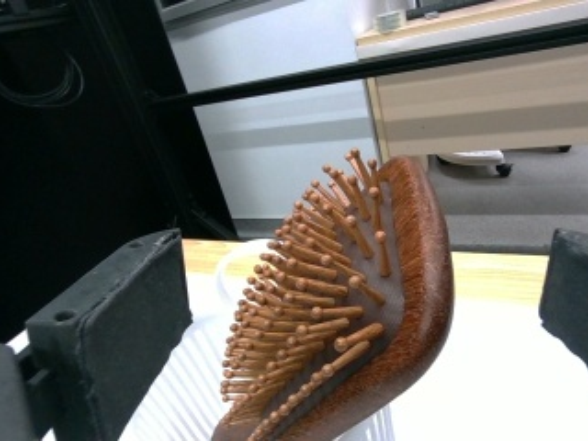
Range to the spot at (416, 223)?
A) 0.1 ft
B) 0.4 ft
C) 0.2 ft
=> B) 0.4 ft
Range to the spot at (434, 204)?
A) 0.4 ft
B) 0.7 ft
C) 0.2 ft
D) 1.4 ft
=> A) 0.4 ft
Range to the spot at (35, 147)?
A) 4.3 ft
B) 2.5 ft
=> A) 4.3 ft
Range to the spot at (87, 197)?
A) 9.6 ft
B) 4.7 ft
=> B) 4.7 ft
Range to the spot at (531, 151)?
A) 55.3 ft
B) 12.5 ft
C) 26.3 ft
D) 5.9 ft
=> D) 5.9 ft
